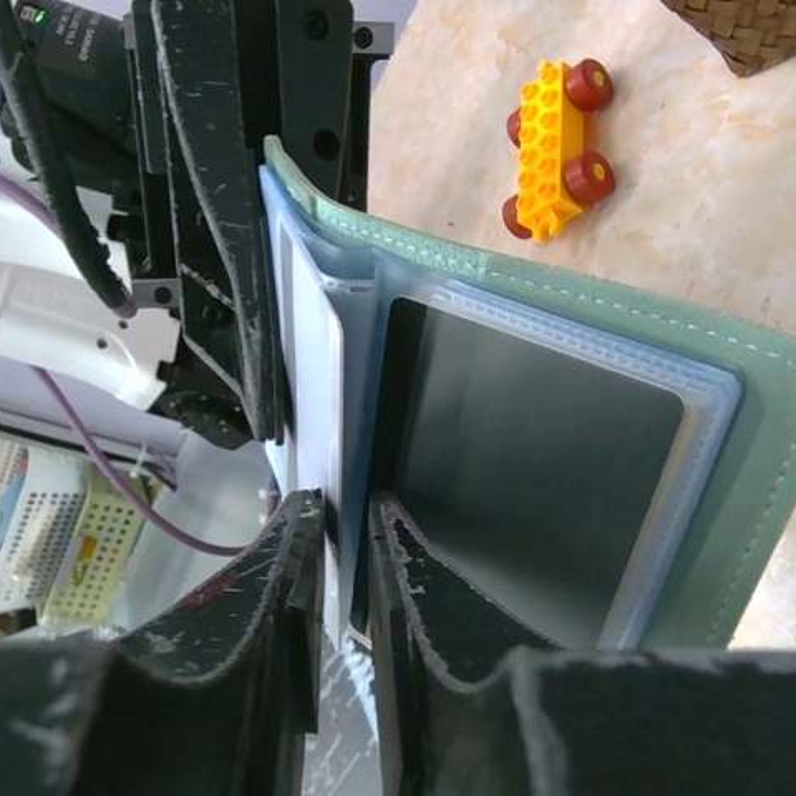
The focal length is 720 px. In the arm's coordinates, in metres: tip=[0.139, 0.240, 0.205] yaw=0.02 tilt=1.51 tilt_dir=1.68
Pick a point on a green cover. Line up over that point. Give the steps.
Green cover: pixel (793, 373)
Where the gripper would land: (342, 501)
Offset right in the image ≈ 0.084 m
Offset up in the image ≈ -0.012 m (measured parallel to the ground, though from here the point appears above the landing spot)
Image right, in the arm's axes = (cos(yaw), sin(yaw)) = (cos(0.02), sin(0.02)) = (1.000, 0.020)
Image up, in the arm's axes = (-sin(yaw), cos(yaw)) = (-0.020, 1.000)
Move = offset right * image right + offset up * image up = 0.084 * (1.000, 0.020) + (-0.012) * (-0.020, 1.000) = (0.084, -0.010) m
New position = tip + move = (0.139, 0.240) + (0.084, -0.010) = (0.223, 0.230) m
Distance to move = sqrt(0.084^2 + (-0.010)^2) = 0.085 m
Lined up already (within 0.02 m)? 0.085 >= 0.02, so no
